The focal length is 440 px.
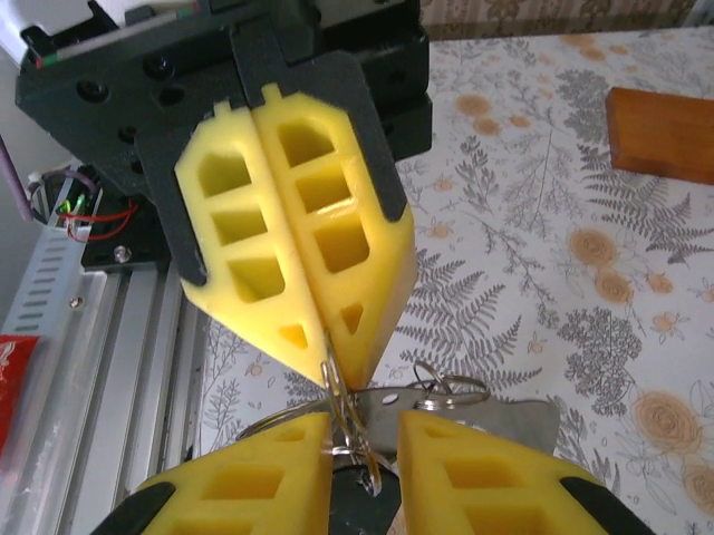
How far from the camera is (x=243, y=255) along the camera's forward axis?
0.091 metres

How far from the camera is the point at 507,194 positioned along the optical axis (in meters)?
0.409

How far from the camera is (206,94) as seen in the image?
10.2 cm

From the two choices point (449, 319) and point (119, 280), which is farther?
point (119, 280)

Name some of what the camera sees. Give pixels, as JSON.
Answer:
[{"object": "keyring", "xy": [446, 390]}]

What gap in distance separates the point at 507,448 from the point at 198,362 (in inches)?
11.34

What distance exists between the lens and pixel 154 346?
1.053 feet

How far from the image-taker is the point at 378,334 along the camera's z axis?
0.307 feet

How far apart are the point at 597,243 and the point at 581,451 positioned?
181 millimetres

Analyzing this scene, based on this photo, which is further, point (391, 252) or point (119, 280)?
point (119, 280)

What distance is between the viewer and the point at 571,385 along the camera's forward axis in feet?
0.986

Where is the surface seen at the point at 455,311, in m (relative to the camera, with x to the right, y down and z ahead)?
(0.073, 0.034, 0.335)

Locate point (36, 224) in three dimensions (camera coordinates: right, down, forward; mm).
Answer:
(-293, -38, 389)

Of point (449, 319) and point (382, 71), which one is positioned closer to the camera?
point (382, 71)

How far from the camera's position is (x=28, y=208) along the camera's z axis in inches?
14.06

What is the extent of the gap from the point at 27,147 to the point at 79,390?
30.0cm

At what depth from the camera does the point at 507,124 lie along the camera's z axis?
0.470m

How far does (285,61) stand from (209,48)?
0.065 ft
